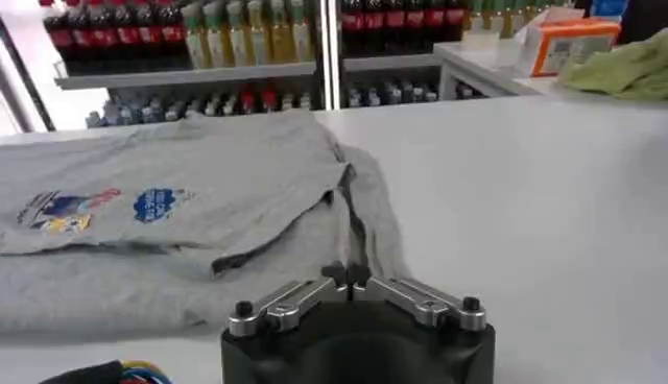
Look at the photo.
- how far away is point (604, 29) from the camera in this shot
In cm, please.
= 65.3
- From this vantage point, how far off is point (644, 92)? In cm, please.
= 54.8
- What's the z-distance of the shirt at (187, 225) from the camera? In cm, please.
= 28.9
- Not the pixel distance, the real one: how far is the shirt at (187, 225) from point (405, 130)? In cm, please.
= 30.0
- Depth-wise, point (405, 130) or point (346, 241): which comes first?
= point (346, 241)
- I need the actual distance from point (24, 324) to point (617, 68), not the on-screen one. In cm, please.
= 79.6
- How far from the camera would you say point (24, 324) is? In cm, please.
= 21.6
